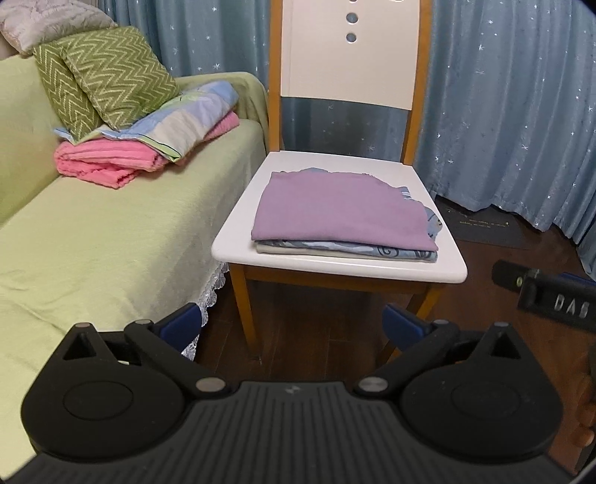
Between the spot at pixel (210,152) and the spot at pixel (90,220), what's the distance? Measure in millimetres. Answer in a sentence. The spot at pixel (210,152) and the spot at pixel (90,220) sit about 359 millimetres from each other.
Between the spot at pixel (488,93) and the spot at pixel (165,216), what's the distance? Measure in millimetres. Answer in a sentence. The spot at pixel (488,93) and the spot at pixel (165,216) sit about 1215 millimetres from each other.
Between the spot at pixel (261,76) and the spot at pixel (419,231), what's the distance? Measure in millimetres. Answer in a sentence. The spot at pixel (261,76) and the spot at pixel (419,231) sit about 904 millimetres from each other.
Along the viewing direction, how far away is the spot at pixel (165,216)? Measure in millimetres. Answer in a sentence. From where the picture was taken, the spot at pixel (165,216) is about 490 millimetres away.
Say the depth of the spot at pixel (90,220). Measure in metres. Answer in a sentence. The z-distance from the camera to the spot at pixel (90,220) is 0.459 metres.
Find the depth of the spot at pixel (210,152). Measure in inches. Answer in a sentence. The camera sees the spot at pixel (210,152) at a depth of 27.2 inches.
